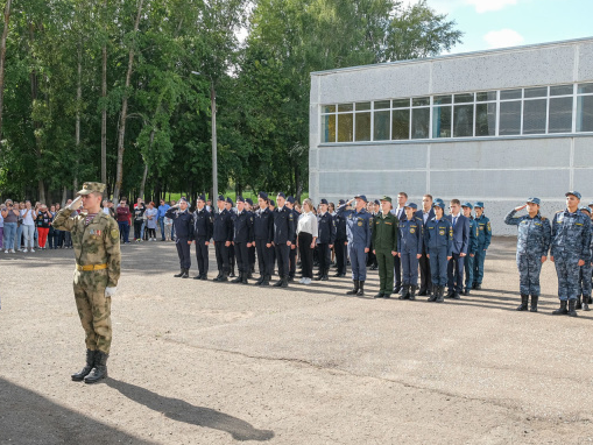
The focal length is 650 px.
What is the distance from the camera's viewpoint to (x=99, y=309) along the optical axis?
6.50 m

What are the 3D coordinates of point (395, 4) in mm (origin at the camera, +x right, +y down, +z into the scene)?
(7766, -17268, 52718)

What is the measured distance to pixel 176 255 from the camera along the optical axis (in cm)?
2097

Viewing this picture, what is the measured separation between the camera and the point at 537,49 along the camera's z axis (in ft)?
95.1

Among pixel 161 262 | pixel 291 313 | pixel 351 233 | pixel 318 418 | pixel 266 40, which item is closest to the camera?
pixel 318 418

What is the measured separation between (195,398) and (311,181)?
29695mm

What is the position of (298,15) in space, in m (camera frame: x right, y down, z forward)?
(0.13, -14.97, 47.71)

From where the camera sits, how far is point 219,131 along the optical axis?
126 feet

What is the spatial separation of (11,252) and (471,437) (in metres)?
19.6

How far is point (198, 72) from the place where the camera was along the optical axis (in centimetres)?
3740

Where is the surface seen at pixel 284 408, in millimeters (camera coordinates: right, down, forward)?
(-107, 1664, 5850)

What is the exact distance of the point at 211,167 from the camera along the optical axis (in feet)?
128

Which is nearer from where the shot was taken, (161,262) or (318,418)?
(318,418)

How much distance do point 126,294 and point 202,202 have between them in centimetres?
362

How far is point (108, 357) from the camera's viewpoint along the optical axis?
24.0ft

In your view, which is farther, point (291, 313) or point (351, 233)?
point (351, 233)

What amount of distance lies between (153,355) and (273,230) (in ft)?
22.6

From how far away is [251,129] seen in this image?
4278 centimetres

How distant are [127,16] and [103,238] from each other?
1167 inches

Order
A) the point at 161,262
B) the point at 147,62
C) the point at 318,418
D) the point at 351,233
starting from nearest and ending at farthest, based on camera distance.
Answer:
1. the point at 318,418
2. the point at 351,233
3. the point at 161,262
4. the point at 147,62

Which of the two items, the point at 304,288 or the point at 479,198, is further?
the point at 479,198

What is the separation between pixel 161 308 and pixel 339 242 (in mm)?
6346

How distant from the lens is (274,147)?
46.5m
